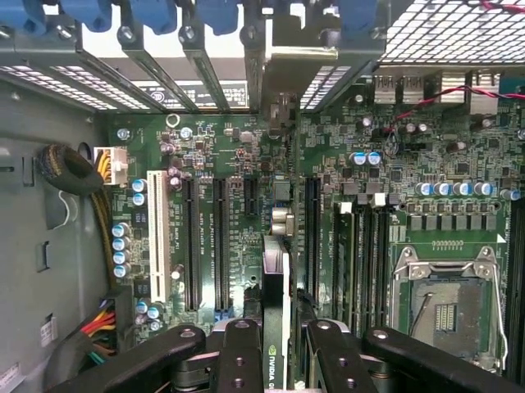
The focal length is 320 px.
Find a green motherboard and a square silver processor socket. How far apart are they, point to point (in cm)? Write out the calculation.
Green motherboard: at (410, 172), depth: about 21.9 cm
Square silver processor socket: at (447, 307), depth: about 22.6 cm
Gap in the image plane: about 9.9 cm
Depth gap = 22.6 - 21.9 = 0.7 cm
Straight-line distance = sqrt(gap in the image plane^2 + depth gap^2) = sqrt(9.9^2 + 0.7^2) = 9.9 cm
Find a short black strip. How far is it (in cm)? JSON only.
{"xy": [250, 197], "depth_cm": 21.4}
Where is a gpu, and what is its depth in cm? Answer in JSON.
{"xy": [276, 311], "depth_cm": 12.4}
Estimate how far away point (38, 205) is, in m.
0.158
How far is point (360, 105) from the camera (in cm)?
21.4
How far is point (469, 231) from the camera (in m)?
0.222
